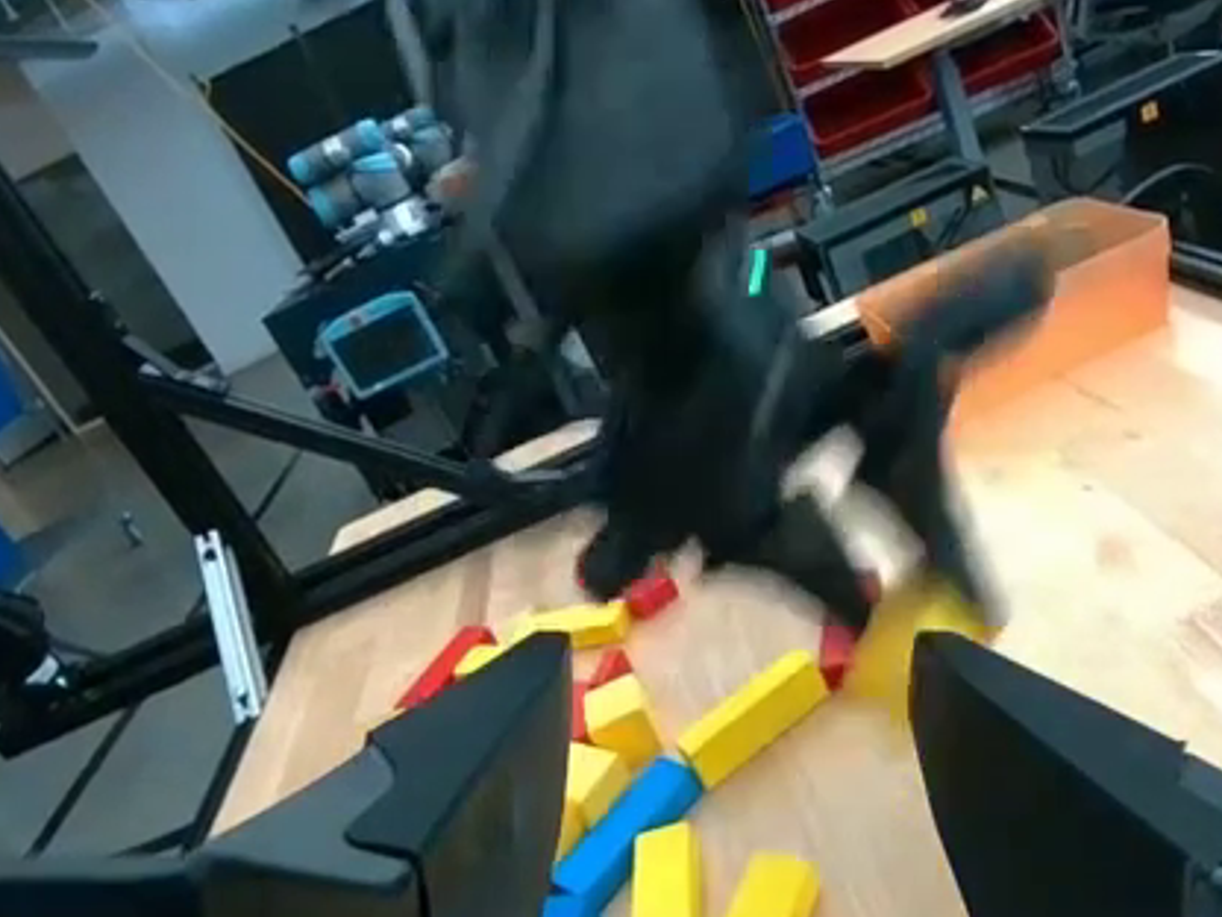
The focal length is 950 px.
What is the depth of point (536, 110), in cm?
22.1
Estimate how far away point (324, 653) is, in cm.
72.9
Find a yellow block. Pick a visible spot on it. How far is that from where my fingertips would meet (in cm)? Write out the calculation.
Where the fingertips would meet: at (751, 663), depth ≈ 10.9 cm
Yellow block: at (782, 692), depth ≈ 44.5 cm
Ahead = object depth − fingertip depth = 44.5 − 10.9 = 33.6 cm
Right of the fingertips ≈ 4.7 cm
Down from the fingertips ≈ 7.1 cm
Total distance = √(ahead² + right² + down²) = √(33.6² + 4.7² + 7.1²) = 34.7 cm
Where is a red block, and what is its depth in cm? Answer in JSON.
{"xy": [474, 633], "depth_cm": 64.0}
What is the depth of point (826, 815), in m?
0.396
